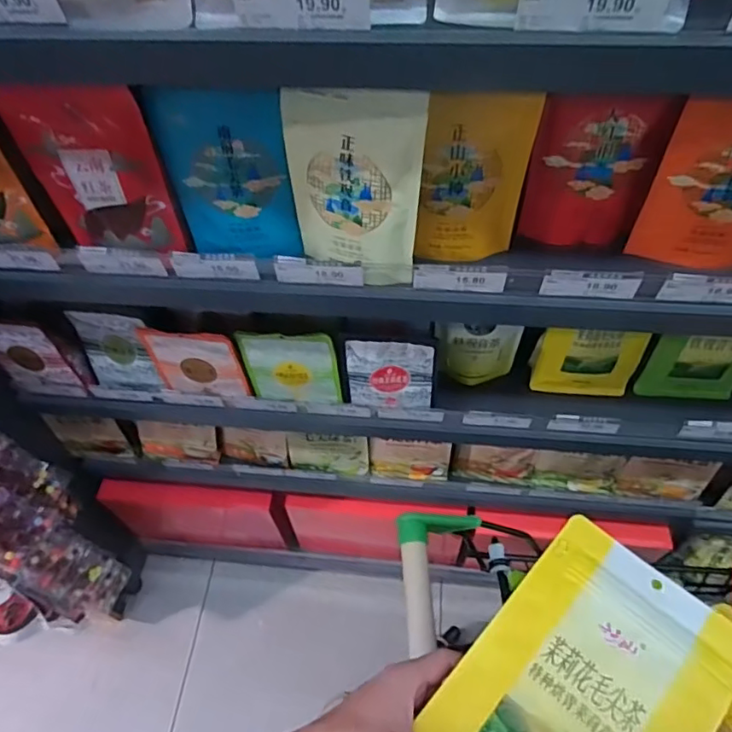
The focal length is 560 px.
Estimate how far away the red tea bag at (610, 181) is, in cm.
61.0
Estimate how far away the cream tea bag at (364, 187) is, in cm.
57.4
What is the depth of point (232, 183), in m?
0.581
